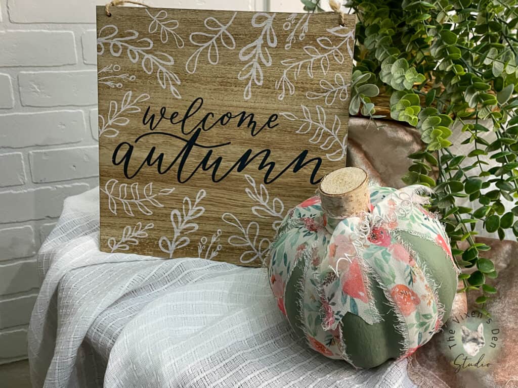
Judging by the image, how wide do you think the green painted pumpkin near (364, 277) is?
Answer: 152 mm
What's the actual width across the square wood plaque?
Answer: 289 mm
